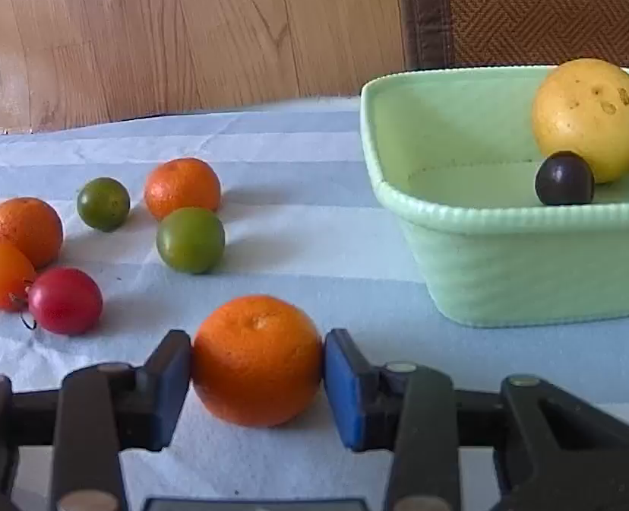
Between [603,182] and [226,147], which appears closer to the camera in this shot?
[603,182]

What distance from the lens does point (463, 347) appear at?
18.7 centimetres

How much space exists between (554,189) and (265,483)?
0.566 ft

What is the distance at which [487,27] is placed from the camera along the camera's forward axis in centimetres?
39.0

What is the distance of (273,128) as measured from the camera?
410mm

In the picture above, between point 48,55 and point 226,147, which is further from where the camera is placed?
point 48,55

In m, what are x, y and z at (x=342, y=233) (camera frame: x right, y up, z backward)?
(0.013, 0.010, -0.261)

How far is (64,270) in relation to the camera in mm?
207

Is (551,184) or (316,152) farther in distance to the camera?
(316,152)

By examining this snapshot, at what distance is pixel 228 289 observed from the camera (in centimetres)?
22.9

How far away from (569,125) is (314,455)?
0.187 metres

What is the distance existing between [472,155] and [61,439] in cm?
27.4

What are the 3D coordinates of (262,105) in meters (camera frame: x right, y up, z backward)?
(-0.043, 0.127, -0.467)

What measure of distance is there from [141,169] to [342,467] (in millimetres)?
270

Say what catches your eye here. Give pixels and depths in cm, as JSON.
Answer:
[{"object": "spotted yellow fruit", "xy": [589, 118], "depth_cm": 23.6}, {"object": "pale green basin", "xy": [570, 255], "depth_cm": 15.9}, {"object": "glossy orange", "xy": [257, 359], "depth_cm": 13.5}]

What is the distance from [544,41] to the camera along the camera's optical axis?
1.271 feet

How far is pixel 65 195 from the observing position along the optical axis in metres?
0.334

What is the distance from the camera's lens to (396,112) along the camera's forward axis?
289 mm
